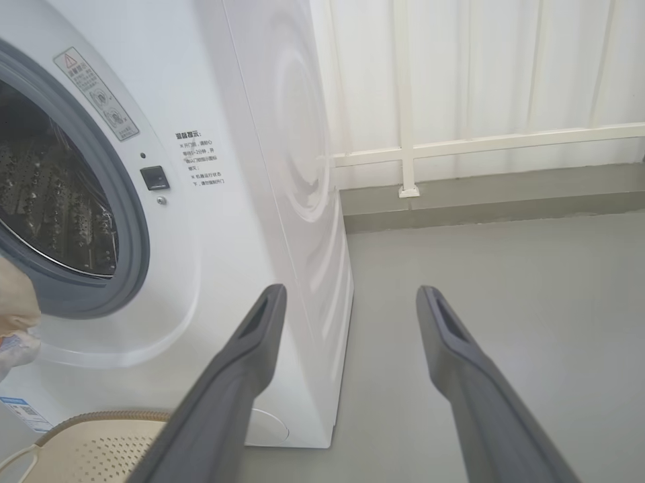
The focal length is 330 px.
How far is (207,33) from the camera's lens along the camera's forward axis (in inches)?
10.13

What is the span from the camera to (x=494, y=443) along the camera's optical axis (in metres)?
0.056

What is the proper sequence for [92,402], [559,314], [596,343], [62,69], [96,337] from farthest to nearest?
1. [559,314]
2. [596,343]
3. [92,402]
4. [96,337]
5. [62,69]

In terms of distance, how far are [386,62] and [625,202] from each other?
2.896 ft

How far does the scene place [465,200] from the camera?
1.117 metres

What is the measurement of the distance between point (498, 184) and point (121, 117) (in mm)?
1200

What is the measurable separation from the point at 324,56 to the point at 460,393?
1.204 m

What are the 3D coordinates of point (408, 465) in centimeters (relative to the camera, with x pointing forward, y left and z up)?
(46.9, -13.1, -34.4)

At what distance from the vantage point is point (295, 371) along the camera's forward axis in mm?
409

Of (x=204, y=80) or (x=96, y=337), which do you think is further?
(x=96, y=337)

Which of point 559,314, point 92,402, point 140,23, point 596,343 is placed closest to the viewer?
point 140,23

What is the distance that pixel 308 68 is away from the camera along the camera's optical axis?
546mm

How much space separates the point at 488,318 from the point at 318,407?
1.517 feet

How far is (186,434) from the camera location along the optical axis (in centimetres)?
6.0

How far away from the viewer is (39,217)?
58.4cm

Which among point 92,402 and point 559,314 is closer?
point 92,402

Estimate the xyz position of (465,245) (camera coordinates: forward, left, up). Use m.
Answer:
(0.991, -0.438, -0.013)

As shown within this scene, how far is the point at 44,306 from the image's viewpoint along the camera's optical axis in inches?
17.87

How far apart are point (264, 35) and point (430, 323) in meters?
0.372

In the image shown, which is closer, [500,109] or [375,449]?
[375,449]

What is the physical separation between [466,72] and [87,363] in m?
1.217

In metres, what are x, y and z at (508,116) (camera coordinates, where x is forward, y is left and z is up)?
(1.087, -0.617, 0.416)

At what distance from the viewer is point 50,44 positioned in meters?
0.289
